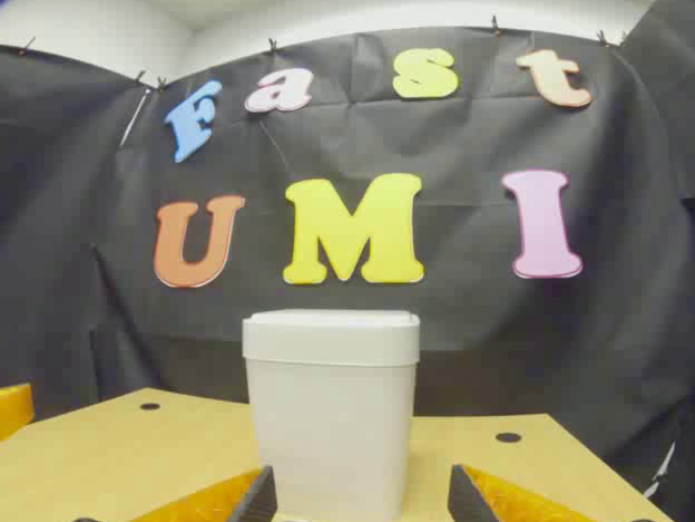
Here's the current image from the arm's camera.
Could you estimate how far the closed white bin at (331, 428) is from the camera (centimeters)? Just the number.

34.5

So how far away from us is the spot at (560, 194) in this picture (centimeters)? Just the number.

72.0

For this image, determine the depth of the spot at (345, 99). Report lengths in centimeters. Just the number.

96.7

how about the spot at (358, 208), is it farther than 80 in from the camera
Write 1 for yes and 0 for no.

0

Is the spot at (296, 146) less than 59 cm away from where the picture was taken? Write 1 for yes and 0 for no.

0

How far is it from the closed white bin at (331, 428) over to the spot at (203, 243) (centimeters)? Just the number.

78.3

